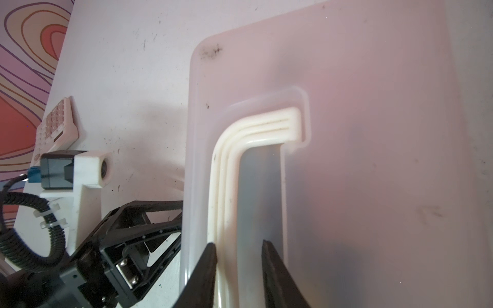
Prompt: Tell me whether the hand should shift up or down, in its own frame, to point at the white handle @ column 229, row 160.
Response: It's up in the gripper's frame.

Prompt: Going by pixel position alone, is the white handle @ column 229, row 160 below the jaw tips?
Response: No.

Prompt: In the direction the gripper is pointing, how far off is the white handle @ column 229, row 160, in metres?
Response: Estimated 0.027m.

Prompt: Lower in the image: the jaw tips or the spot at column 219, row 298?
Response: The spot at column 219, row 298 is lower in the image.

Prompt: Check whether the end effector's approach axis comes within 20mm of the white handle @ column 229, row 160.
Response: no

